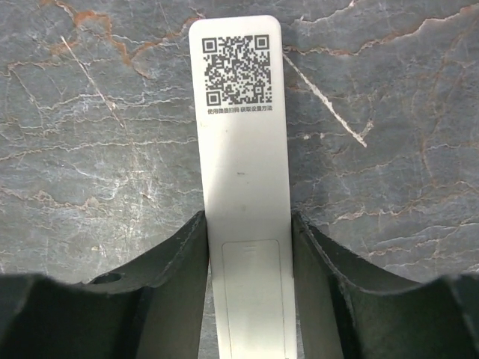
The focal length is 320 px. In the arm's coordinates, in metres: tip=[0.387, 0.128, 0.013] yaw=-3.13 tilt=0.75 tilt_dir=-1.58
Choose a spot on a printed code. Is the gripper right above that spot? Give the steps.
Printed code: at (236, 59)
Going straight down, the gripper lands at: (250, 216)
Error right in the picture ≈ -0.006 m
Error up in the picture ≈ 0.066 m
Picture right, in the arm's axes = (cos(yaw), sin(yaw)) = (cos(-3.13), sin(-3.13)) = (-1.000, -0.012)
Picture up, in the arm's axes = (-sin(yaw), cos(yaw)) = (0.012, -1.000)
Move = error right × picture right + error up × picture up = -0.006 × (-1.000, -0.012) + 0.066 × (0.012, -1.000) = (0.007, -0.066) m
New position = tip + move = (0.387, 0.128) + (0.007, -0.066) = (0.394, 0.062) m
Length of the move = √(0.007² + (-0.066)²) = 0.066 m
Lined up (within 0.02 m)? 0.066 ≥ 0.02, so no
